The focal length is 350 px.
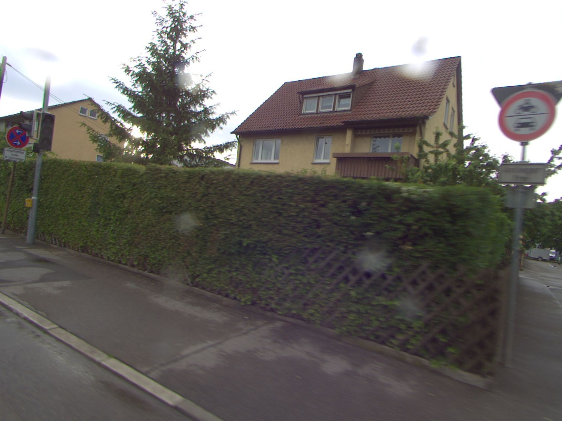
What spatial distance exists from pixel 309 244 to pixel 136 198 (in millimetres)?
3990

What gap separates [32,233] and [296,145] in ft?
46.2

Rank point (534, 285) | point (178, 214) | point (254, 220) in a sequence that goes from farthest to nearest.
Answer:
point (534, 285) → point (178, 214) → point (254, 220)

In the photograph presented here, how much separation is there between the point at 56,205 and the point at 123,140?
150 inches

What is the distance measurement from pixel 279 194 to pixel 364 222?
4.16ft

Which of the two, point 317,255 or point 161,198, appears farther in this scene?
point 161,198

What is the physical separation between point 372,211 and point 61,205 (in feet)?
24.9

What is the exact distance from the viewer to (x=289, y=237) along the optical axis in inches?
187

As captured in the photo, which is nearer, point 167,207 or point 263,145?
point 167,207

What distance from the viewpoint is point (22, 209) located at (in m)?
9.60

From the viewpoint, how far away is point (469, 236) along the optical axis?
12.2 ft

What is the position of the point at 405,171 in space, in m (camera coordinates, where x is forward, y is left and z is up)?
(13.63, -4.97, 1.48)

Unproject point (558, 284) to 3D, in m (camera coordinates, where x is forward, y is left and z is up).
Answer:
(15.77, -13.09, -3.37)

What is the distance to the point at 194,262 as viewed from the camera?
578cm

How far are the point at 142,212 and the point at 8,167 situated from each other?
21.3ft

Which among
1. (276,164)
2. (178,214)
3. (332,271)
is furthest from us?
(276,164)

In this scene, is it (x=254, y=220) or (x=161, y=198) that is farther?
(x=161, y=198)

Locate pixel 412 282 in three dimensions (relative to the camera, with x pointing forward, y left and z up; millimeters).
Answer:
(3813, -1482, -783)

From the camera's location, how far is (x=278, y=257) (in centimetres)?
482

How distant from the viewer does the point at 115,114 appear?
40.4ft

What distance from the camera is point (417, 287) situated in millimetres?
4591

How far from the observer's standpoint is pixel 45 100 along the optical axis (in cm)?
874

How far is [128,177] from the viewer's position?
7033mm
